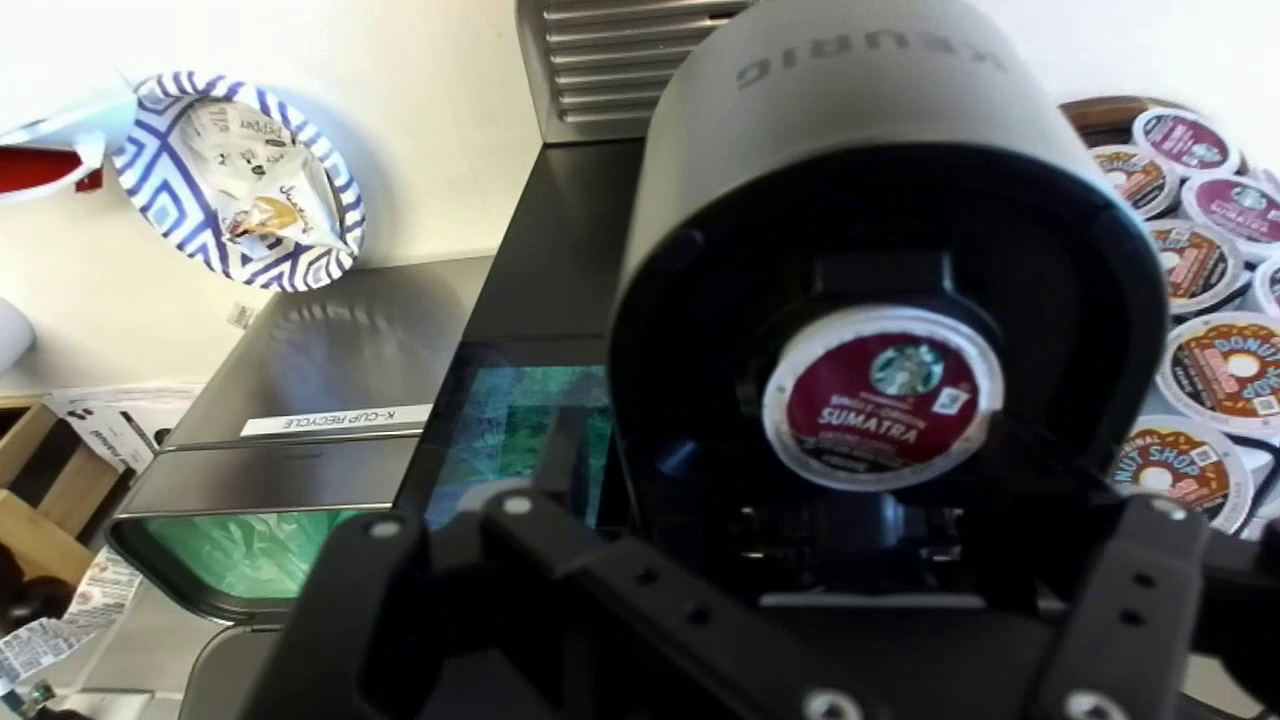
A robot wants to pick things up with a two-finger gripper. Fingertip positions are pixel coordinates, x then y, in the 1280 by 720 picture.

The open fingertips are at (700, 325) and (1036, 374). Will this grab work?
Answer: Yes

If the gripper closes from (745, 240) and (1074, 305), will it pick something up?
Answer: No

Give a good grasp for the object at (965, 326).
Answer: [[684, 342], [1024, 400]]

